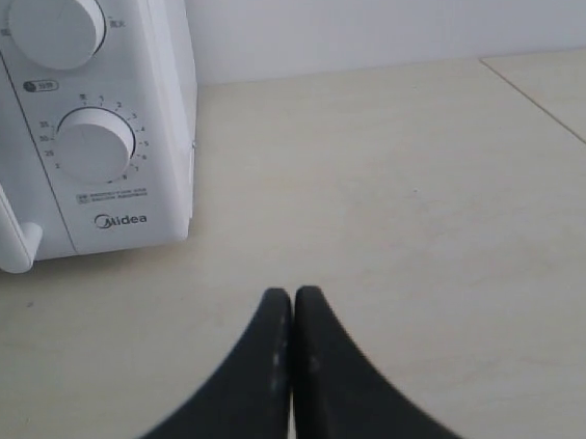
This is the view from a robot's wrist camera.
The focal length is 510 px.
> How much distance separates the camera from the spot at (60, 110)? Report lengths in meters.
Estimated at 0.309 meters.
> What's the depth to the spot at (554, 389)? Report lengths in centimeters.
Estimated at 29.6 centimeters.
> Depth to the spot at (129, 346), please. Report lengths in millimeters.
The depth is 337 millimeters.
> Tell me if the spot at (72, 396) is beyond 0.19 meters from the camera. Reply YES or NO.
YES
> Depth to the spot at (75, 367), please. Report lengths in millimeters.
Looks like 326 millimeters.
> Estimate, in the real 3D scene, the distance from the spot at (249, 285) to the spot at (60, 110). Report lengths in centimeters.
Just about 17.0 centimeters.
